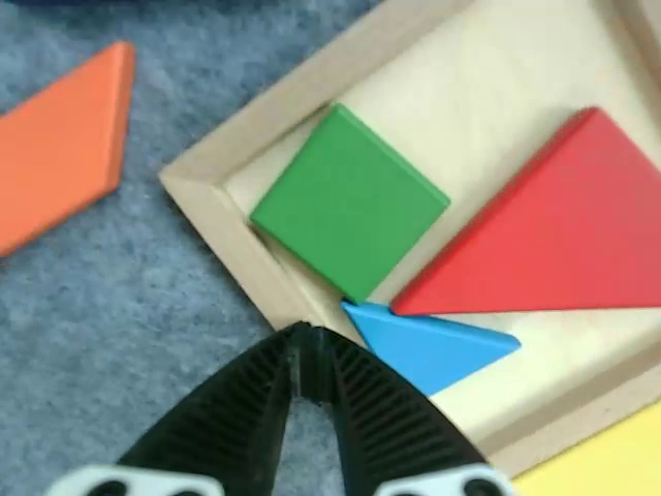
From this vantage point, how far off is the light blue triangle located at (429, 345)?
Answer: 0.122 m.
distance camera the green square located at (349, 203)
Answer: 0.113 m.
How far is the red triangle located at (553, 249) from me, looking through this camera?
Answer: 0.113 m.
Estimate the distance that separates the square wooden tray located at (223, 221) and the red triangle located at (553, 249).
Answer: 0.081 m.
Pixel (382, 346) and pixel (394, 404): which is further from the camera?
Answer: Pixel (382, 346).
